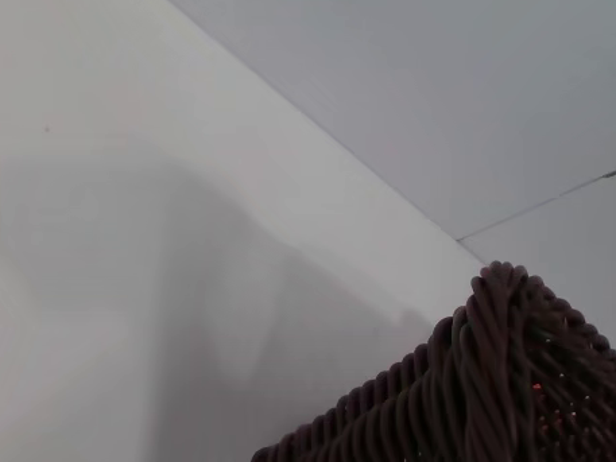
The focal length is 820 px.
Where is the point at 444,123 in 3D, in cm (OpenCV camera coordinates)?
(7.7, -6.1, 46.5)

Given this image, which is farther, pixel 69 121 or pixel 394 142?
pixel 394 142

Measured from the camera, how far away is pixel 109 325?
0.912 feet

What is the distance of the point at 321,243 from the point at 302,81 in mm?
95

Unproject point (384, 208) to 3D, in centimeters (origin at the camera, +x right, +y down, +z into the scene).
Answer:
(4.6, -1.4, 48.9)

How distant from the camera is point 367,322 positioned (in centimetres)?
41.8

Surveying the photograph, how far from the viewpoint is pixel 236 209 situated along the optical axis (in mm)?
363

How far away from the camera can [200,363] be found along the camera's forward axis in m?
0.303

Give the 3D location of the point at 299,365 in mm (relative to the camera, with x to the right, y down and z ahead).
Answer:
(-3, 58, 352)

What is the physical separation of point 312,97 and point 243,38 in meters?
0.055

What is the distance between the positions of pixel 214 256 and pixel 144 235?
0.036 m

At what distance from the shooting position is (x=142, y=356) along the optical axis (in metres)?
0.283

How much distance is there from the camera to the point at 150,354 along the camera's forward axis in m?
0.286

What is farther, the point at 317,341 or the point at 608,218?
the point at 608,218

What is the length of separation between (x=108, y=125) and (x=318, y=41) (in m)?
0.144

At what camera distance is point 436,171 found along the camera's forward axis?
499mm

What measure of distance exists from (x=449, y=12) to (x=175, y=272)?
0.192 meters

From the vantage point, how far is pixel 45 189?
283mm

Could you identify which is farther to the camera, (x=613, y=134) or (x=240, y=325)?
(x=613, y=134)

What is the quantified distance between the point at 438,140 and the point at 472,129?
0.80 inches

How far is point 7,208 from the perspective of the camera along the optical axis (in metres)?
0.267
